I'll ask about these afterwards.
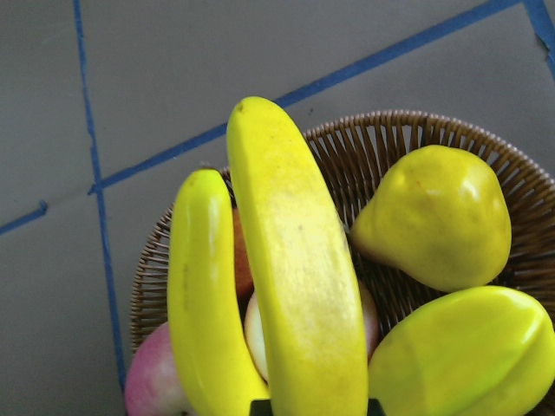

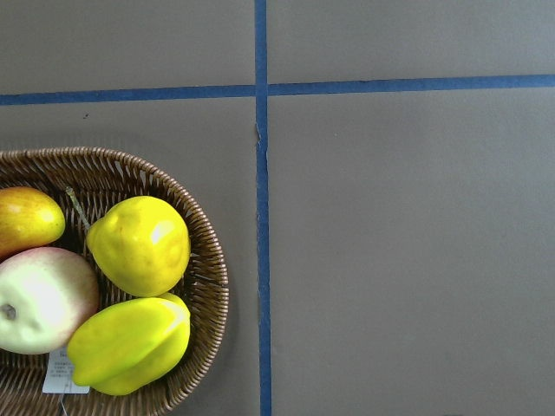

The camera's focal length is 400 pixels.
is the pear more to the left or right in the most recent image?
Left.
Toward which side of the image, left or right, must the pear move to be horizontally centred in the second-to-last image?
Left.
